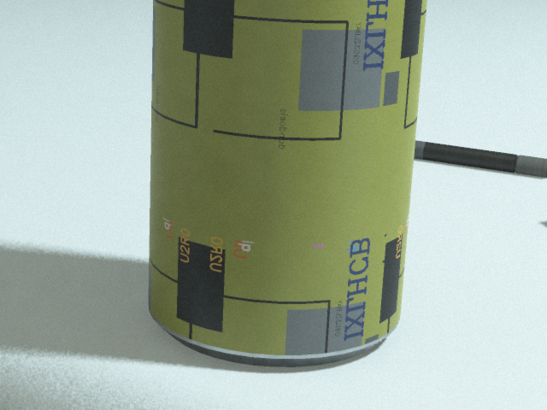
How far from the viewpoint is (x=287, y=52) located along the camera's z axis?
0.254 m

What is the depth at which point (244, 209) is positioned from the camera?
0.266 metres

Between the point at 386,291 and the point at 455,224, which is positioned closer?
the point at 386,291

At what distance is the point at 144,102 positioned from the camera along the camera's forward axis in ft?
1.817

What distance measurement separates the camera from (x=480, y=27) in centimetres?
84.5

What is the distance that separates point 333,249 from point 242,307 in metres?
0.025

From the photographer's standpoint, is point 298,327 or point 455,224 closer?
point 298,327

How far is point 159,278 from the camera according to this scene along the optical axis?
28.8 centimetres

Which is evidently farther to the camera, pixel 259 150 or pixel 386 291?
pixel 386 291

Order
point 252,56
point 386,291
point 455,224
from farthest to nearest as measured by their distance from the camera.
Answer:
point 455,224, point 386,291, point 252,56

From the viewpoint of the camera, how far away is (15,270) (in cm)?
33.5

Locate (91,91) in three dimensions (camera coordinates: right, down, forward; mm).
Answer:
(-89, -55, 572)

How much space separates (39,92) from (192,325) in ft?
1.019

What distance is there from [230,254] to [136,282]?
6.7 cm

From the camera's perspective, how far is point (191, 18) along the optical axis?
26.1 cm

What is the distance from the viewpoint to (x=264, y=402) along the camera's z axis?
263mm

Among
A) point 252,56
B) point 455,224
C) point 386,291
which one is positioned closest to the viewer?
point 252,56

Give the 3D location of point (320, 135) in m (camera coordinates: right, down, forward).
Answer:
(0.011, -0.016, 0.261)

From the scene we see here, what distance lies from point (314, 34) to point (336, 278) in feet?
0.189

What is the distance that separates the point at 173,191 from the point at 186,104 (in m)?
0.022

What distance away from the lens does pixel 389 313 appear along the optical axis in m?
0.289

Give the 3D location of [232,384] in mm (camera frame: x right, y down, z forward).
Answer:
(-10, 42, 271)

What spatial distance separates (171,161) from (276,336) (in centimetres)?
4.8
